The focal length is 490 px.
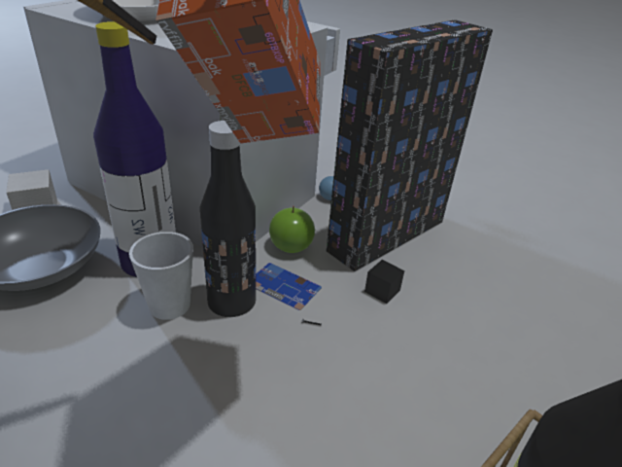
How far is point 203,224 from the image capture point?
52.7cm

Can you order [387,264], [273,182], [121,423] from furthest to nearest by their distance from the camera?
[273,182]
[387,264]
[121,423]

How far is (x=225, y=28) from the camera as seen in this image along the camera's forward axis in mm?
279

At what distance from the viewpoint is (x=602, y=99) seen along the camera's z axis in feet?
4.364

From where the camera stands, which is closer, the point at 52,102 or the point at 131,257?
the point at 131,257

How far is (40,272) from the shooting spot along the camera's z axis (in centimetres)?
62.9

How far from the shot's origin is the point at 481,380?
538mm

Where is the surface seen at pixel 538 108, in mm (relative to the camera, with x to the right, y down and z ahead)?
(575, -315, 1245)

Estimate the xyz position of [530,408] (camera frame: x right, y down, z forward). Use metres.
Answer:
(0.228, 0.182, 0.514)

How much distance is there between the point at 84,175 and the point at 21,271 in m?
0.207

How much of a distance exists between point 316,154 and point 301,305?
0.274 meters

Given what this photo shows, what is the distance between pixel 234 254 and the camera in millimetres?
538

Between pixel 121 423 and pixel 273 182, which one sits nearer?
pixel 121 423

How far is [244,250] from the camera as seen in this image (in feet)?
1.779

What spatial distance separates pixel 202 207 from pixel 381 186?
227mm

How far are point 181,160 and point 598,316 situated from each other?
572 mm

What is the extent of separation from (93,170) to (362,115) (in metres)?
0.441

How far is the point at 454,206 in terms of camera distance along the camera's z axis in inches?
32.75

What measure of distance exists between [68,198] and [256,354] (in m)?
0.438

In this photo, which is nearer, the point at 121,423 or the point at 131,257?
the point at 121,423

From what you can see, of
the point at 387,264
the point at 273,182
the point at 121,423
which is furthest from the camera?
the point at 273,182

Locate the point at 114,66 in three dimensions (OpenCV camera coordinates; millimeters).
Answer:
(-201, -171, 504)

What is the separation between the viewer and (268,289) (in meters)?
0.635
